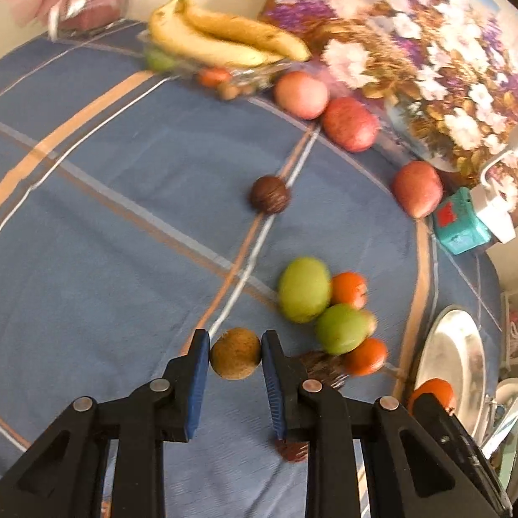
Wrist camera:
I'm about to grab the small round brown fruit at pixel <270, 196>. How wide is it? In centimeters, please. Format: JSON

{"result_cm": 3.3}

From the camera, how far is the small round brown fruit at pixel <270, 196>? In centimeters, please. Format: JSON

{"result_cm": 19.7}

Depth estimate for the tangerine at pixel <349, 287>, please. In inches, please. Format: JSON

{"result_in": 7.4}

